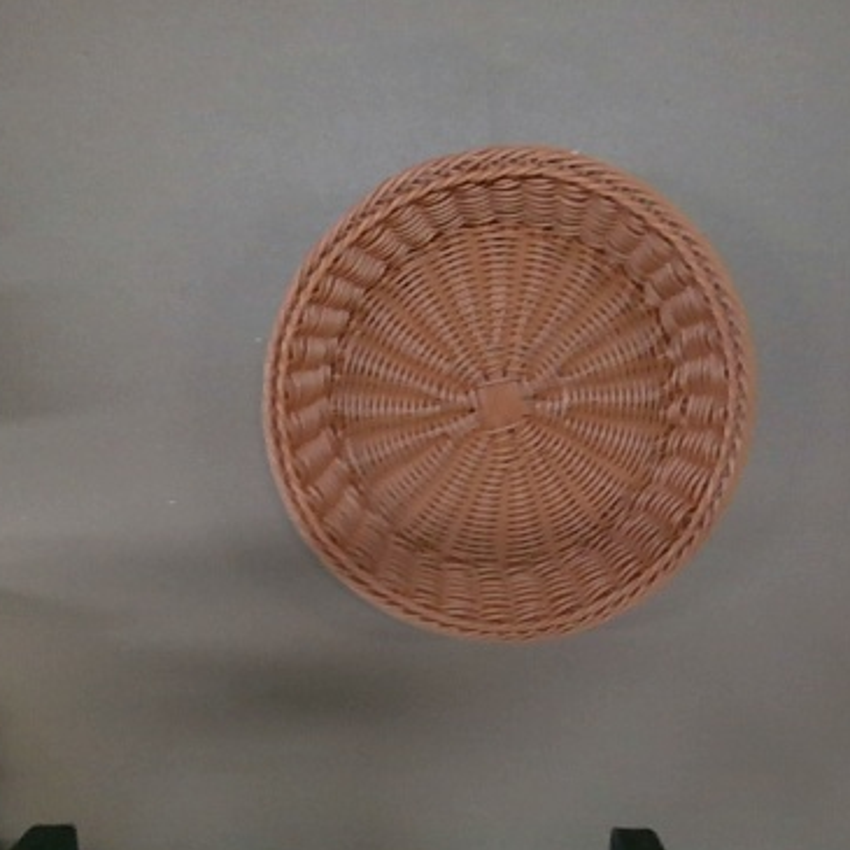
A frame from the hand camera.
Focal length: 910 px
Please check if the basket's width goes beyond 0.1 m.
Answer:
yes
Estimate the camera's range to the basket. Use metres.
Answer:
0.589
